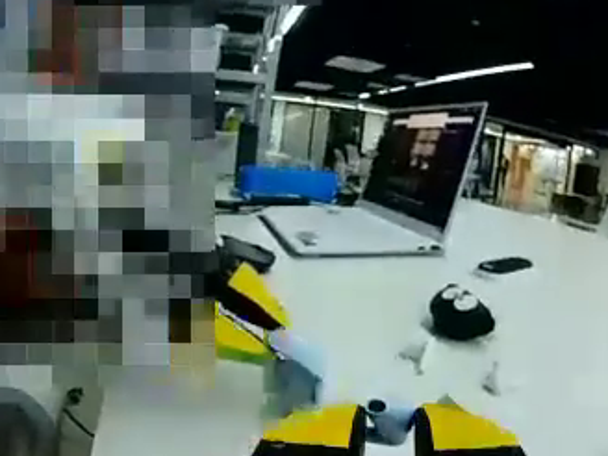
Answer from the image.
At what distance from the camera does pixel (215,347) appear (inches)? 8.1 inches
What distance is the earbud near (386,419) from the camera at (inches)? 4.4 inches
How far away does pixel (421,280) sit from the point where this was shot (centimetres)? 47.5 centimetres
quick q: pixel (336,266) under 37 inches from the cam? yes
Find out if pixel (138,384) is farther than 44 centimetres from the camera no
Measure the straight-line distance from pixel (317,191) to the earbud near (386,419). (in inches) 39.8 inches
